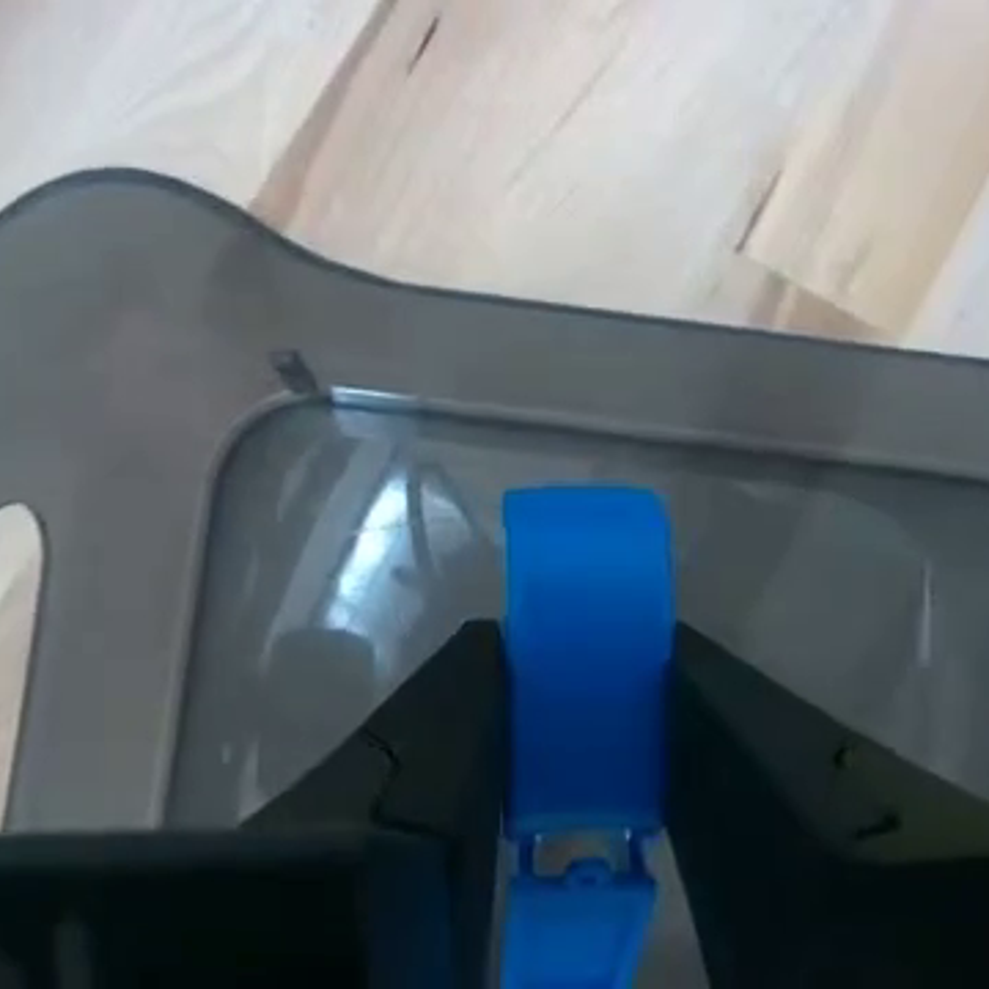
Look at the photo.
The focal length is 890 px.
Prompt: If this photo were rotated a quarter turn clockwise, which part would the grey bin at (75,413) end up in, top or bottom?
A: top B: bottom
Response: A: top

Prompt: For a narrow frame that holds only half the photo, left or right, which half should go in so the part of the grey bin at (75,413) is excluded?
A: right B: left
Response: A: right

